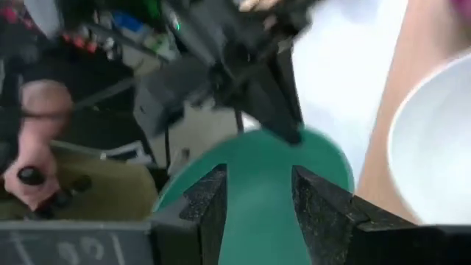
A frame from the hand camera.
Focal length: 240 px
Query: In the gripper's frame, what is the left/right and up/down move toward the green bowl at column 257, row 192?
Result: right by 0.8 centimetres, down by 8.0 centimetres
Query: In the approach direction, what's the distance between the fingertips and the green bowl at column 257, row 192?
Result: 10.2 centimetres
